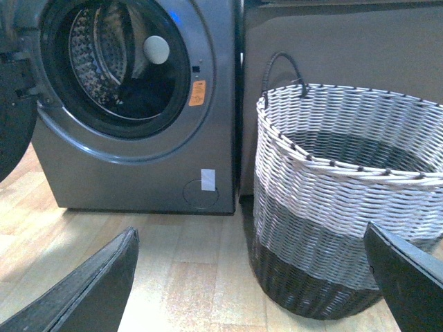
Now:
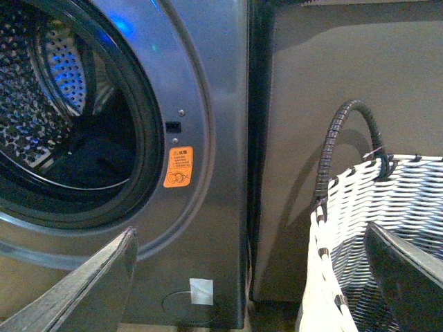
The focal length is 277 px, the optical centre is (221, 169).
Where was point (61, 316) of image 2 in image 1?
on the gripper
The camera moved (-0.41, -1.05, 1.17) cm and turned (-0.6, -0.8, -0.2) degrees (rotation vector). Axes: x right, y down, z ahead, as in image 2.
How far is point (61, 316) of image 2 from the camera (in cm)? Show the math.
Same point in image 1: it moves with the camera, so can't triangulate
Depth ≈ 6.1 cm
